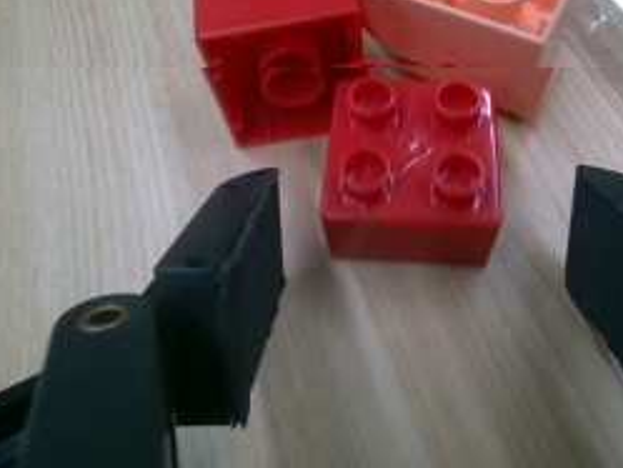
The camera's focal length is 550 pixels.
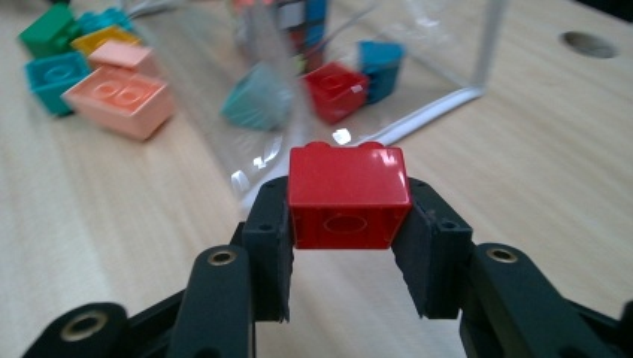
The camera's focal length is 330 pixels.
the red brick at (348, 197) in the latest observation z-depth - 83 millimeters.
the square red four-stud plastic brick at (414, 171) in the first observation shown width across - 30 millimeters.
